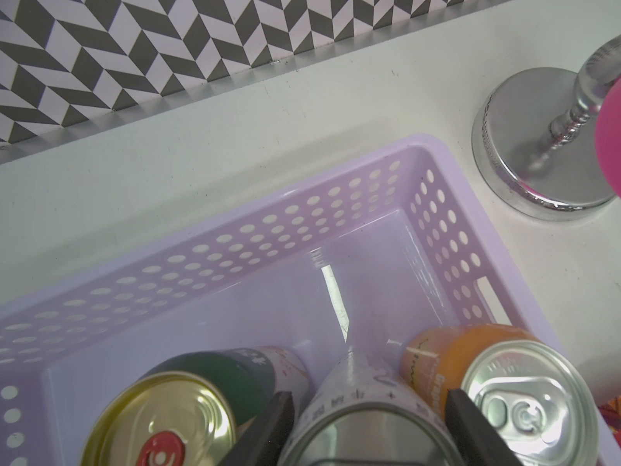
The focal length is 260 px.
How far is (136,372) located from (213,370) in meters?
0.152

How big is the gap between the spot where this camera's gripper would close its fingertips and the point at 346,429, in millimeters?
27

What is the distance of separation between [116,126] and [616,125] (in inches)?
15.94

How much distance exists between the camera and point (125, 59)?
278 millimetres

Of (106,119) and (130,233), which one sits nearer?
(130,233)

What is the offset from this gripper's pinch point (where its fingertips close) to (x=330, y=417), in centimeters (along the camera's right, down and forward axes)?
(-1.1, -0.8, -2.2)

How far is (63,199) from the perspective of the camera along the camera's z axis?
0.287 metres

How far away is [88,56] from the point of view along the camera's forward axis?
0.885 ft

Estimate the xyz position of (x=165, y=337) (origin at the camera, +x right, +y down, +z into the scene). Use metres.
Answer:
(-0.112, 0.079, 0.226)

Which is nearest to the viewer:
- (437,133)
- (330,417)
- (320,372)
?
(330,417)

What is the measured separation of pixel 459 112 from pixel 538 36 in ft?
0.474

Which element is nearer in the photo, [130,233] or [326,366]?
[326,366]

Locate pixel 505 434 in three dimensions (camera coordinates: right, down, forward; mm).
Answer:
(73, 71, 83)

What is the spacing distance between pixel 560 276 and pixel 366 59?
0.934 feet

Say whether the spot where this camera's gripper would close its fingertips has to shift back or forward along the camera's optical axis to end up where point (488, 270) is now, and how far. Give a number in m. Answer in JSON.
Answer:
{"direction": "forward", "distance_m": 0.049}

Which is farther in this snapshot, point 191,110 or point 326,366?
point 191,110

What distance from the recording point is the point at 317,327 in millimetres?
211

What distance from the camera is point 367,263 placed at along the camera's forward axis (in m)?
0.220

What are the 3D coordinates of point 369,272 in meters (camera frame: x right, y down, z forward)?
(0.052, 0.032, 0.217)

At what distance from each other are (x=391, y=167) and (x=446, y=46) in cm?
21.9

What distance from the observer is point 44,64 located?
26.7cm

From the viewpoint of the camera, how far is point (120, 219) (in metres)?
0.271

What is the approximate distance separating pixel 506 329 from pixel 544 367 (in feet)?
0.064

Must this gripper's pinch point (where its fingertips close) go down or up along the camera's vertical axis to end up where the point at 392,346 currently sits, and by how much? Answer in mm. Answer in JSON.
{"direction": "down", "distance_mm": 31}

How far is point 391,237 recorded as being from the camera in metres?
0.223

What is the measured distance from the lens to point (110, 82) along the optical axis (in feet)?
0.959

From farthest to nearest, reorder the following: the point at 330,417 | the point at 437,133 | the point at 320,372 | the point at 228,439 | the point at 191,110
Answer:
the point at 191,110
the point at 437,133
the point at 320,372
the point at 228,439
the point at 330,417
